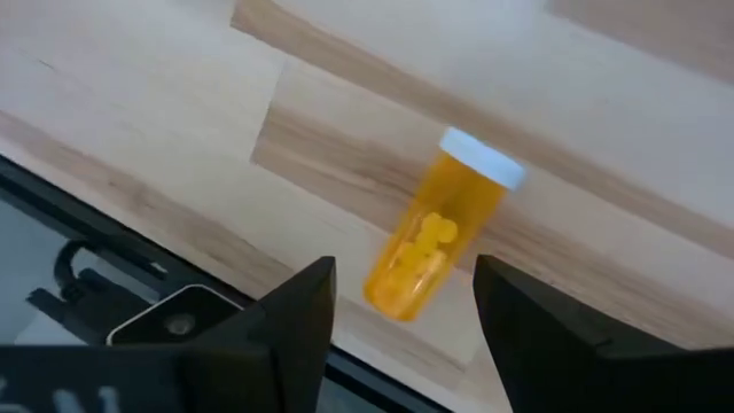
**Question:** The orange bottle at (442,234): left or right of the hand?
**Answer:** right

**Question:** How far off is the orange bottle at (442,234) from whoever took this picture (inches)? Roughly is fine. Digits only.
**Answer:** 5

